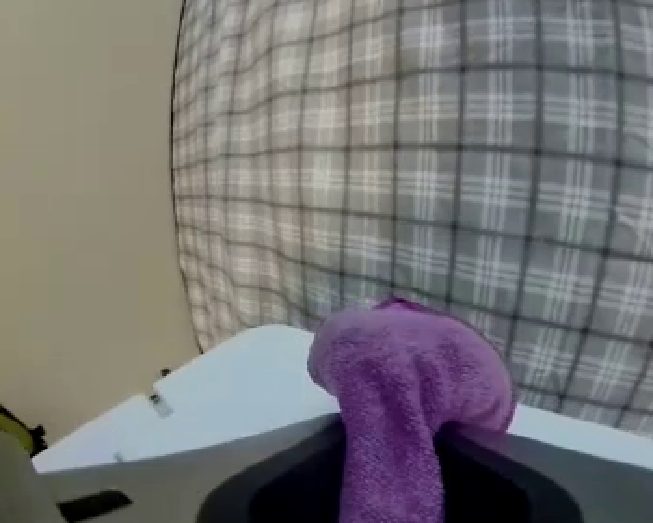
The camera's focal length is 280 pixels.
Input: Looking at this photo, what's the depth of pixel <601, 241>? Reply in plain English.
Output: It's about 6.9 inches away.
Input: Where along the depth axis is pixel <631, 179>, counting from the camera? Reply in plain English.
Output: Maybe 5.8 inches.
Input: Depth reading at pixel <484, 222>? Reply in plain English.
Output: Maybe 9.8 inches.
Input: Report the point-to-point distance between pixel <363, 82> and pixel <484, 222>. Reply in plain English.
Output: ~8.8 inches
